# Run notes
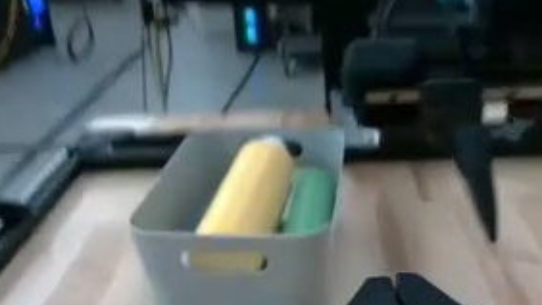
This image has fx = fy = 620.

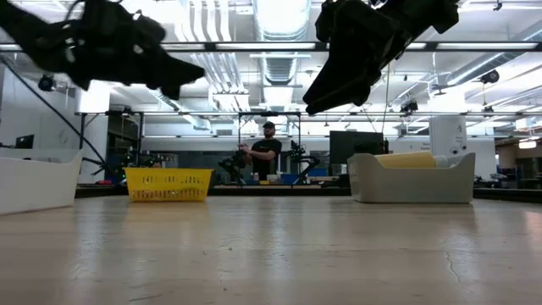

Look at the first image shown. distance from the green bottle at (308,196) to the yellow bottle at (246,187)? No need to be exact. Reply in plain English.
The actual distance between the green bottle at (308,196) and the yellow bottle at (246,187) is close to 0.06 m.
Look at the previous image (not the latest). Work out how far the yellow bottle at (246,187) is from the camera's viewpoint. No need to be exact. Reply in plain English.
Relative to the camera, the yellow bottle at (246,187) sits at a depth of 0.47 m.
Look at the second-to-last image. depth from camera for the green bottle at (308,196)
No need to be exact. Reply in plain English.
The distance from the camera to the green bottle at (308,196) is 0.51 m.
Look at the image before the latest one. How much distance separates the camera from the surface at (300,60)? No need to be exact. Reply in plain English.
The camera sees the surface at (300,60) at a depth of 4.13 m.
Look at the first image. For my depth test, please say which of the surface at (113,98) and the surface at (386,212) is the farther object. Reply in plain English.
From the camera's viewpoint, the farther of the surface at (113,98) and the surface at (386,212) is the surface at (113,98).
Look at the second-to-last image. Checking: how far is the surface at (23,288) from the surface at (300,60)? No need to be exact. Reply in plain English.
The Euclidean distance from the surface at (23,288) to the surface at (300,60) measures 3.71 m.
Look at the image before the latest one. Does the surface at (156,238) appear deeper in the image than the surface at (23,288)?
no
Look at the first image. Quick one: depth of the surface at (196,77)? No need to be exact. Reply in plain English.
The depth of the surface at (196,77) is 3.85 m.
